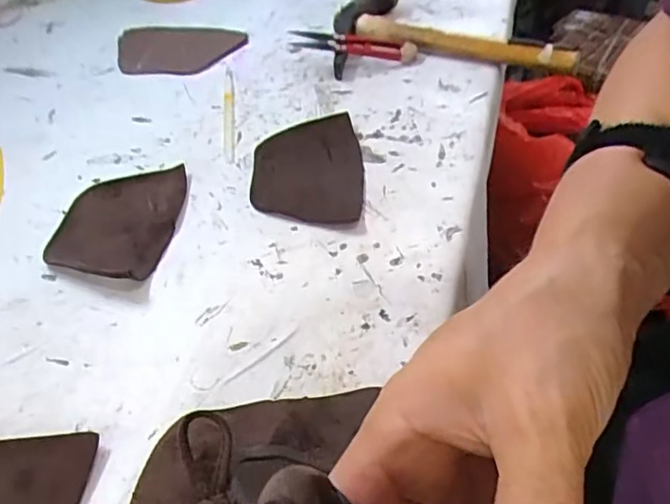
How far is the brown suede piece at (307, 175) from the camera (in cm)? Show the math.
Opposite edges: (253, 169), (364, 169)
Physical span ≈ 7.5 cm
Span in pixels = 364 - 253 = 111 px
Focal length ≈ 580 px
Distance from the camera = focal length * physical span / span in pixels = 580 * 7.5 / 111 = 39.2 cm
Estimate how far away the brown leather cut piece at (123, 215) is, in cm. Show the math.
Opposite edges: (45, 262), (184, 165)
Physical span ≈ 10.6 cm
Span in pixels = sqrt((184 - 45)^2 + (262 - 165)^2) = 169 px
Distance from the camera = focal length * physical span / span in pixels = 580 * 10.6 / 169 = 36.4 cm
